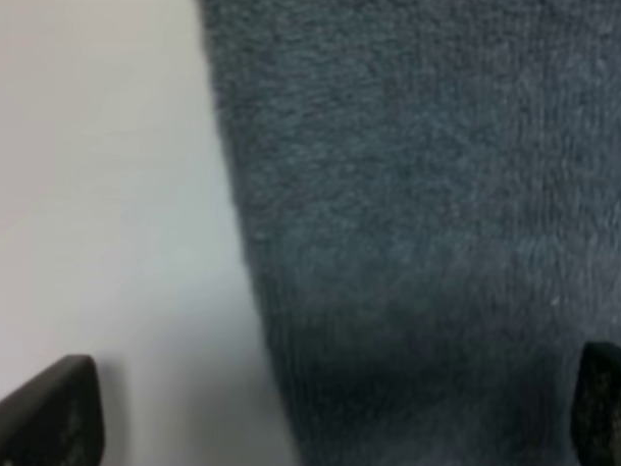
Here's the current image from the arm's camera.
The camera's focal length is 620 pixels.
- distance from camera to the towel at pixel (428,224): 0.125m
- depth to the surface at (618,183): 0.123m
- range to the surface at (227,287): 0.132m
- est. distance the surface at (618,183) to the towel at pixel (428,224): 0.038m
